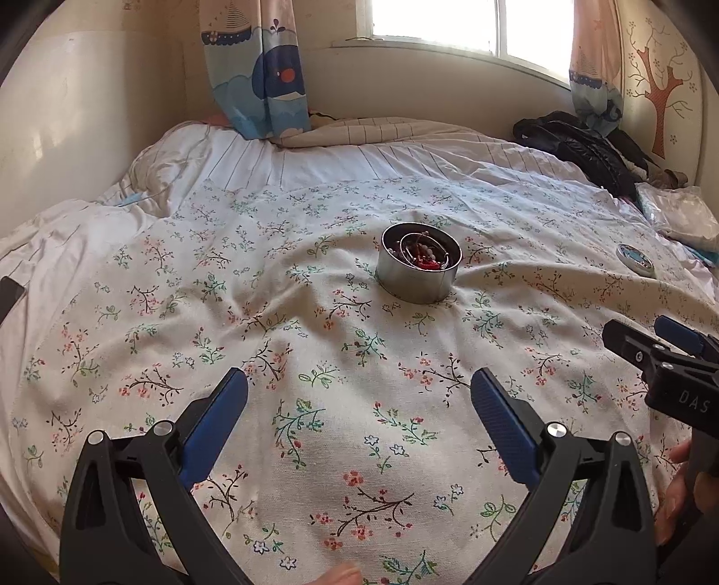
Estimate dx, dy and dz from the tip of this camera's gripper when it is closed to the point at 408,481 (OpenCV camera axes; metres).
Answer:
(0.031, 0.079, 0.007)

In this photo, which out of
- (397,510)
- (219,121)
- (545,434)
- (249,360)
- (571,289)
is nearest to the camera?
(545,434)

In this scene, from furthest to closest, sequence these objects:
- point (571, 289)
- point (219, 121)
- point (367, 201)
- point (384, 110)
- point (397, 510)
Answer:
point (384, 110) → point (219, 121) → point (367, 201) → point (571, 289) → point (397, 510)

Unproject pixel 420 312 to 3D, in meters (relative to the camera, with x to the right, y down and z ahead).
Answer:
(0.067, 0.021, 0.289)

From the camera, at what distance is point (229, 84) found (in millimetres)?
659

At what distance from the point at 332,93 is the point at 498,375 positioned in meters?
1.13

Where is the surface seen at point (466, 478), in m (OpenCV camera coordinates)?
(0.071, 0.120, 0.141)

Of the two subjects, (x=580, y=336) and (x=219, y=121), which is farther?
(x=219, y=121)

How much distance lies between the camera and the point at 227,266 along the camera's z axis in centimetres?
33.7

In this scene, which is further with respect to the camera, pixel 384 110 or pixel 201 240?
pixel 384 110

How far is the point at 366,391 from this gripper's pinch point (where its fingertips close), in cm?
9.8

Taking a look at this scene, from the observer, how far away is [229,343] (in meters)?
0.27

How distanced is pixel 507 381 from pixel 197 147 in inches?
33.03

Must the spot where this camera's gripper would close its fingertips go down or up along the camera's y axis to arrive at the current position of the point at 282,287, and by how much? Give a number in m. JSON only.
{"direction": "up", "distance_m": 0.042}

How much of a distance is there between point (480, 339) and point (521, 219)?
29.6 cm

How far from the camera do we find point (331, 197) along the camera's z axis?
50.7cm

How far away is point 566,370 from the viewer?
19.9cm

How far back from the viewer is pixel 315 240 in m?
0.36

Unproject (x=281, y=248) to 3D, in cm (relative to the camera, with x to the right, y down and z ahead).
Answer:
(-10.2, -6.1, 36.6)

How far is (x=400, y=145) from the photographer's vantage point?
2.576 feet

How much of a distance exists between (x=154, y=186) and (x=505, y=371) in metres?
0.77

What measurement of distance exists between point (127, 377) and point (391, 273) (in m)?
0.29

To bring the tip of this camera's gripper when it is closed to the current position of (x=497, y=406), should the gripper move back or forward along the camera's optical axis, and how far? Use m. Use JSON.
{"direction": "back", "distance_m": 0.047}

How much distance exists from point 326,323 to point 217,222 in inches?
14.40

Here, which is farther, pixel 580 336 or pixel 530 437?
pixel 580 336

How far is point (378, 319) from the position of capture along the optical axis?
0.909ft

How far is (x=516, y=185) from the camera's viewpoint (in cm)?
59.1
